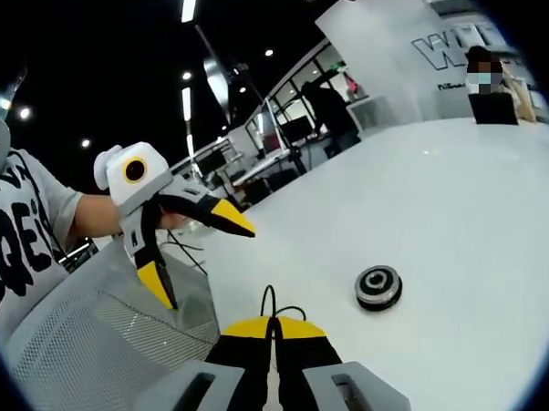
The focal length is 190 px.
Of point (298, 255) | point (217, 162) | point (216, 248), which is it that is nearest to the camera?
point (298, 255)

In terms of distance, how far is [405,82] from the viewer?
1.559 meters

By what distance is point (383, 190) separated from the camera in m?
0.326

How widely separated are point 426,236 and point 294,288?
0.171 metres

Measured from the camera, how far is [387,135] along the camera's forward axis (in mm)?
792

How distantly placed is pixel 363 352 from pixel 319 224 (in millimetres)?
240

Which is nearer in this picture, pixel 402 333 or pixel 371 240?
pixel 402 333

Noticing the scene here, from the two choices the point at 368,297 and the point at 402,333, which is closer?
the point at 402,333

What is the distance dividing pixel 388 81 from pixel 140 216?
8.845 feet

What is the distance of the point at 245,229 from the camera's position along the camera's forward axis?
0.559 ft

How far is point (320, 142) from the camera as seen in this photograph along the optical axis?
6.747 ft

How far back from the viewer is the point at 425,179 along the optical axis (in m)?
0.275

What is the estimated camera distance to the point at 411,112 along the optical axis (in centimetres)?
172.4

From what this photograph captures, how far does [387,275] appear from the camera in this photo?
0.139 metres

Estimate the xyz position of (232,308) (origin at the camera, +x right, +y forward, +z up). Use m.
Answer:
(-0.057, 0.227, -0.137)

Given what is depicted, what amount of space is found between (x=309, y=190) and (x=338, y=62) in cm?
322.4

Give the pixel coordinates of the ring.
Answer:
(378, 288)

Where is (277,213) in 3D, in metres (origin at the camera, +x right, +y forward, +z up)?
(0.008, 0.495, -0.021)
